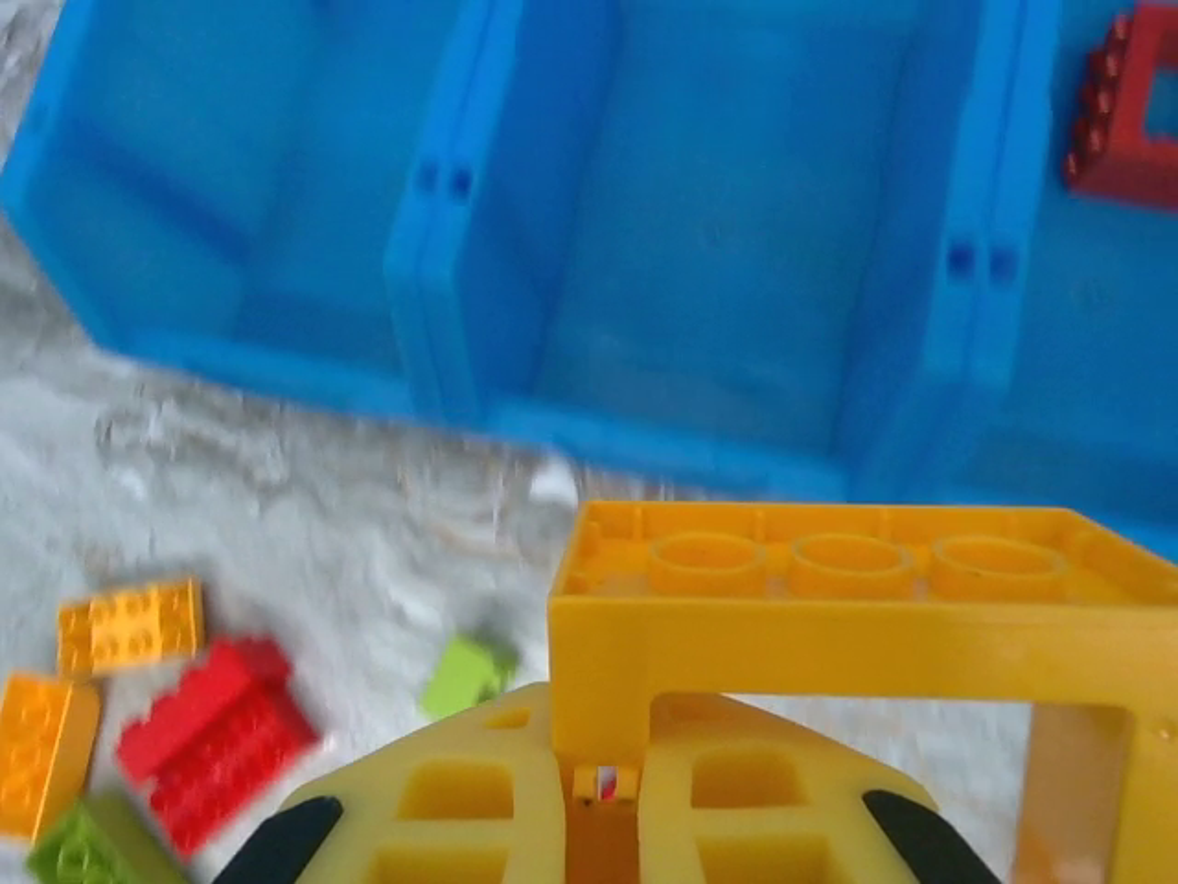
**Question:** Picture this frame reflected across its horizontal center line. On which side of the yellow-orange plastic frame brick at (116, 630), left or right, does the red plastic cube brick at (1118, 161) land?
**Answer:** right

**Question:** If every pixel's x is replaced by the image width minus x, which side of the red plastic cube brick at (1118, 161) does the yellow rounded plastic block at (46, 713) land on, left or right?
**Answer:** right

